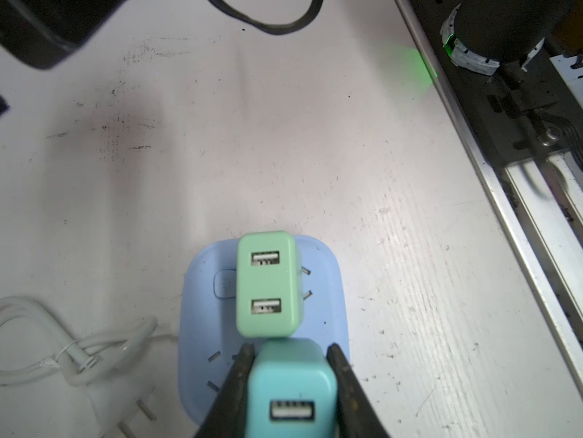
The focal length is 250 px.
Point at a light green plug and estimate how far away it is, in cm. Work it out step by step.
Location: (268, 265)
Edges: (236, 284), (301, 284)
Size in pixels = 301 - 236 = 65 px
True size: about 2.7 cm
Distance from the camera = focal length * true size / size in pixels = 250 * 2.7 / 65 = 10.4 cm
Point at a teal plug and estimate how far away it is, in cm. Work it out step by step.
Location: (292, 382)
Edges: (247, 387), (336, 387)
Size in pixels = 336 - 247 = 89 px
True size: about 2.5 cm
Distance from the camera = focal length * true size / size in pixels = 250 * 2.5 / 89 = 7.0 cm
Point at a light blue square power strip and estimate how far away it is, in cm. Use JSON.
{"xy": [212, 341], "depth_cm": 14.0}
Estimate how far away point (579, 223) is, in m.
0.17
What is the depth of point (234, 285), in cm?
14.6
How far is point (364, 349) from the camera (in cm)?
15.9
